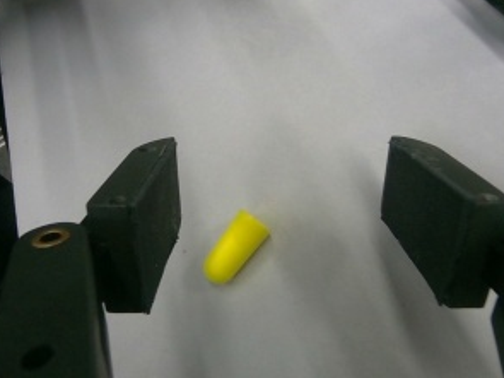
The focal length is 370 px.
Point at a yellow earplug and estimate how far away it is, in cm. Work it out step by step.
Pixel: (236, 247)
Edge pixels: (209, 280), (257, 220)
Size in the image = √((257 - 209)² + (280 - 220)²) = 77 px
Actual size ≈ 2.4 cm
Depth = focal length × actual size / size in the image = 370 × 2.4 / 77 = 11.5 cm
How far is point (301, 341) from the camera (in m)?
0.11
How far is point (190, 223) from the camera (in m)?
0.14
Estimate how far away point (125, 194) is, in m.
0.07
